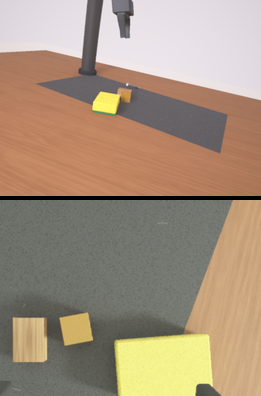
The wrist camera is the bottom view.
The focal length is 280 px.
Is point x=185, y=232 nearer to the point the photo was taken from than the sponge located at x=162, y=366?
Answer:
no
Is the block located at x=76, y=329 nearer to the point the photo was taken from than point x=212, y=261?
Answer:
yes
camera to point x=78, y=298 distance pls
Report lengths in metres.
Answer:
0.335
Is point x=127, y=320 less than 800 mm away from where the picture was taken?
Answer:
yes
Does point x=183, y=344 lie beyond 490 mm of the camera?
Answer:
no
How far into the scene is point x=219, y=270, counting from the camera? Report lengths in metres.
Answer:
0.362
